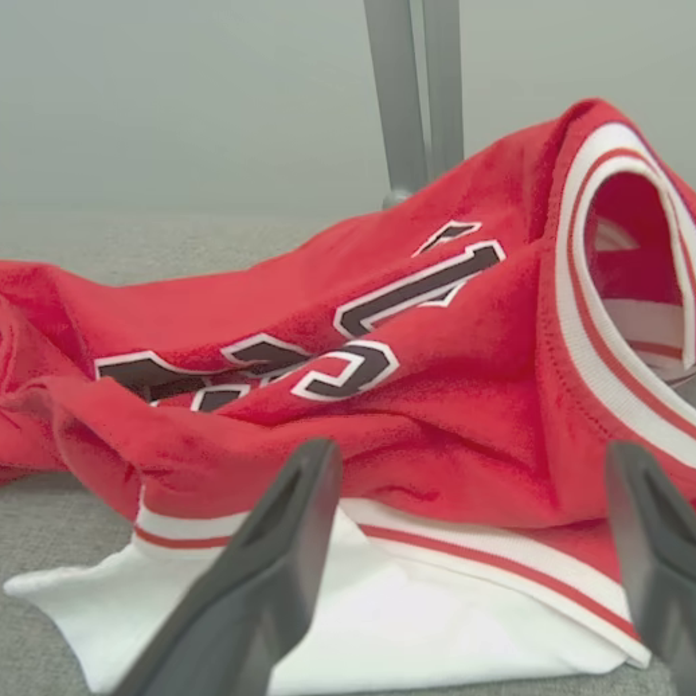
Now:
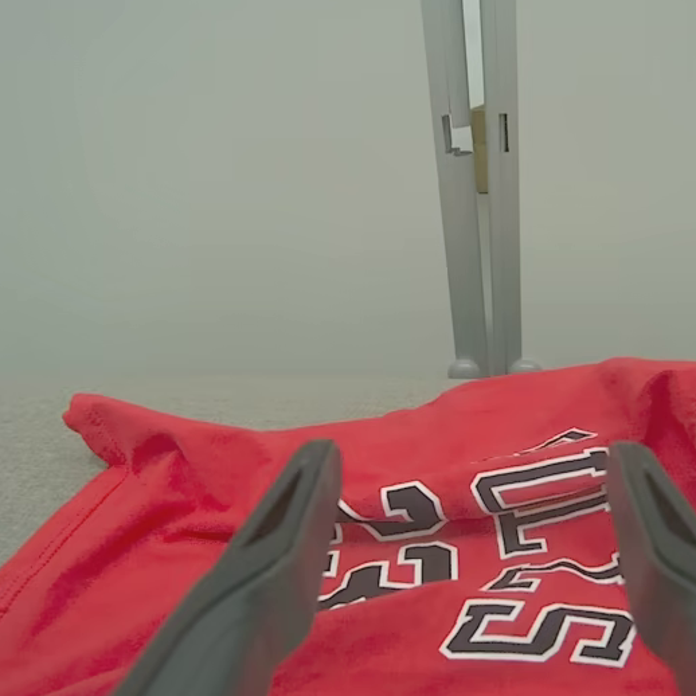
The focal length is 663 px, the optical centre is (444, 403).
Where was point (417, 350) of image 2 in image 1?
[346, 177]
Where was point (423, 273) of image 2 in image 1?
[348, 82]
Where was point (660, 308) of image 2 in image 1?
hidden
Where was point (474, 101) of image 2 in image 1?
out of view
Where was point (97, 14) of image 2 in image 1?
out of view
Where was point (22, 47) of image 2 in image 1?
out of view
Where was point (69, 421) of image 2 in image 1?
out of view
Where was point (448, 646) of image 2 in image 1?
hidden
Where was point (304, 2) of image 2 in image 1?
out of view
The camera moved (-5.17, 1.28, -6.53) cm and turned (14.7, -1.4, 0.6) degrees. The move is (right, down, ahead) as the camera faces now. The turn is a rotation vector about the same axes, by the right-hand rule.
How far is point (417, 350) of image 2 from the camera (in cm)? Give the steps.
Match in image 1: (346, 177)
Lens distortion: small
With the camera's turn undone = (346, 177) rotated by (-14.7, 1.4, -0.6) degrees = (366, 357)
Disparity in x = 366 - 417 = -51 px
Pixels from centre = 366 - 444 = -78 px
Depth = (focal length · move right - pixels from centre · move ahead) / disparity = (663 · (-5.17) - (-78) · (-6.53)) / (-51) = (-3427.71 - 509.34) / (-51) = -3937.05 / (-51) = 77.2 cm
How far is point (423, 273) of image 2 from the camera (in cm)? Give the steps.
Match in image 1: (348, 82)
Lens distortion: small
With the camera's turn undone = (348, 82) rotated by (-14.7, 1.4, -0.6) degrees = (370, 274)
Disparity in x = 370 - 423 = -53 px
Pixels from centre = 370 - 444 = -74 px
Depth = (focal length · move right - pixels from centre · move ahead) / disparity = (663 · (-5.17) - (-74) · (-6.53)) / (-53) = (-3427.71 - 483.22) / (-53) = -3910.93 / (-53) = 73.8 cm
